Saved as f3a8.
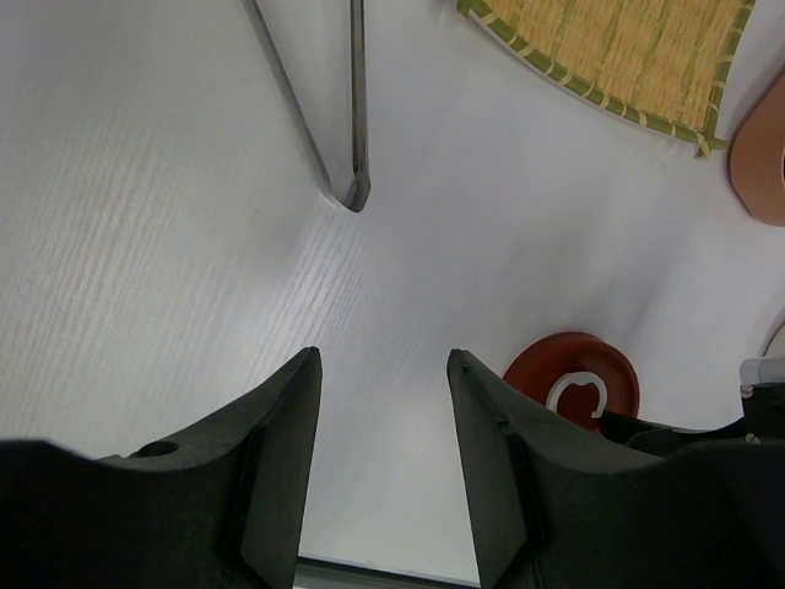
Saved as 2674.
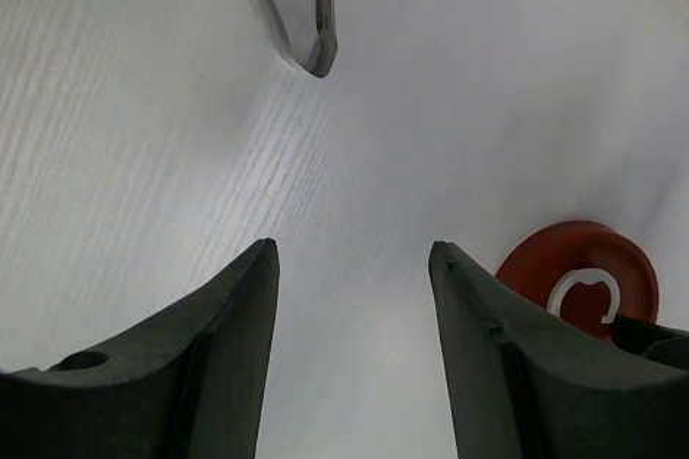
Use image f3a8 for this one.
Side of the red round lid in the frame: right.
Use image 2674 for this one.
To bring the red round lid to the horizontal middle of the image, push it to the left.
